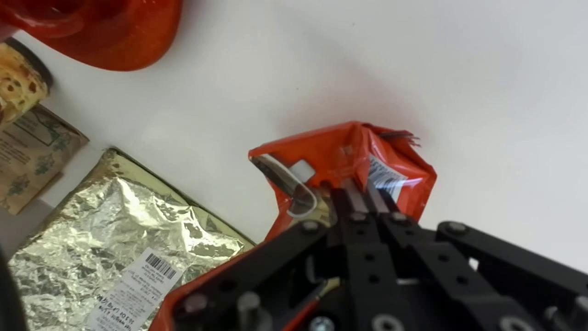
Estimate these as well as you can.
I need to know which is nearer the camera, the brown paper packet at pixel (36, 158) or the red plate at pixel (133, 41).
Answer:
The red plate
I need to know which is nearer the camera, the countertop at pixel (505, 92) or the gold foil bag at pixel (133, 230).
Answer:
The countertop
I need to know which is nearer the camera, point (204, 153) or point (128, 230).
Answer:
Point (204, 153)
I need to know which is nearer the camera, point (432, 105) or point (196, 271).
Answer:
Point (432, 105)
I need to know which is nearer the camera, point (516, 221) or point (378, 303).
Answer:
Point (378, 303)
Calculate the distance from the countertop at pixel (505, 92) to the brown paper packet at pixel (36, 158). Give it in cm. Round it.
Answer:
Approximately 54 centimeters
